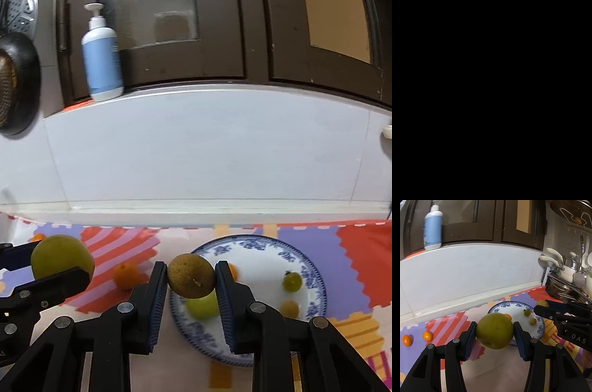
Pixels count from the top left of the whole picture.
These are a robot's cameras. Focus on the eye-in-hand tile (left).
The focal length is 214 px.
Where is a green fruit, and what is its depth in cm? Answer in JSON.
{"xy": [203, 305], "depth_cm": 22.5}
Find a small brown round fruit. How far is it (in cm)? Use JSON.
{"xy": [191, 280], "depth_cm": 10.3}
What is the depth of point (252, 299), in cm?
8.3
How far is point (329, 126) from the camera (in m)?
0.267
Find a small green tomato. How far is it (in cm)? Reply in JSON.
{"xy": [292, 280], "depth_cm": 25.4}
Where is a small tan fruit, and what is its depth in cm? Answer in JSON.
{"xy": [288, 307], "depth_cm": 22.2}
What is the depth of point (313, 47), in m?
0.244
